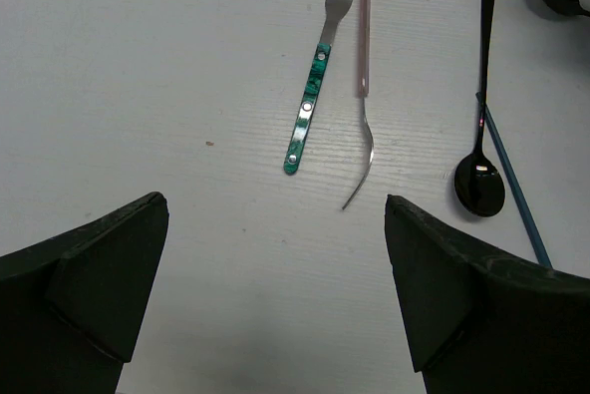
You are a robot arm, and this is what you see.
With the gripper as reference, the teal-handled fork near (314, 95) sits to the right.
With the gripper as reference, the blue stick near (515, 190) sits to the right.
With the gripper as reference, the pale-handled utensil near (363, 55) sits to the right.
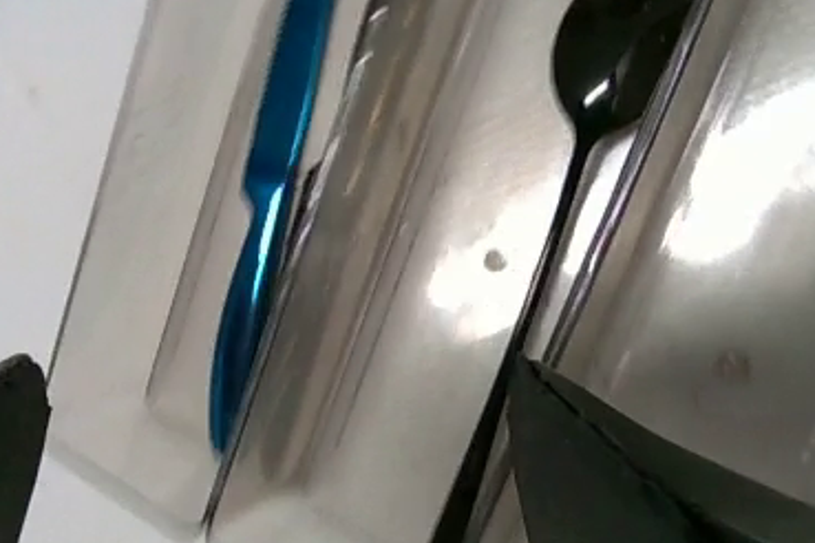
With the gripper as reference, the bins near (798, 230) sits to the right.
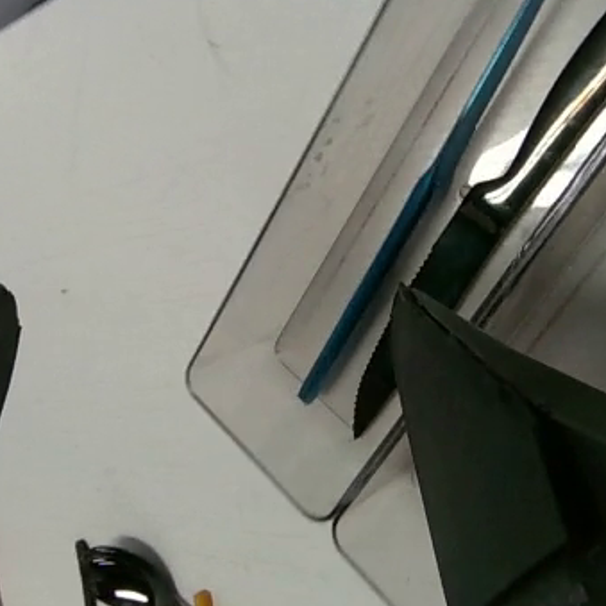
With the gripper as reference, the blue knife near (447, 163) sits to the right.
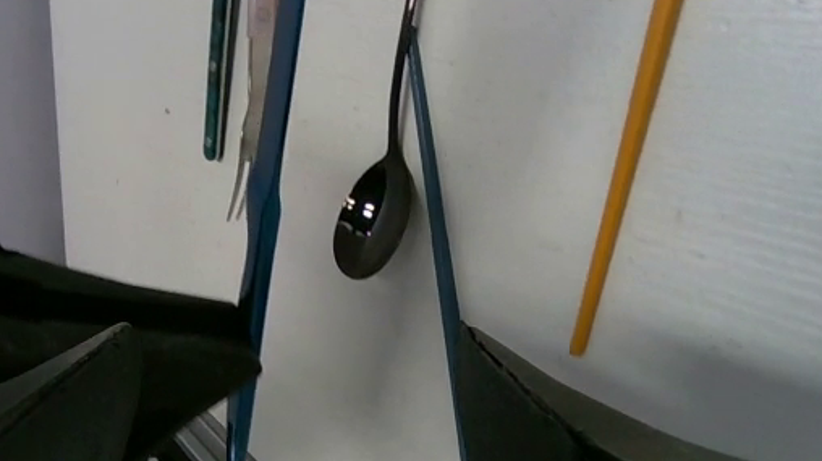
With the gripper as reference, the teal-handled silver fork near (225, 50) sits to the left.
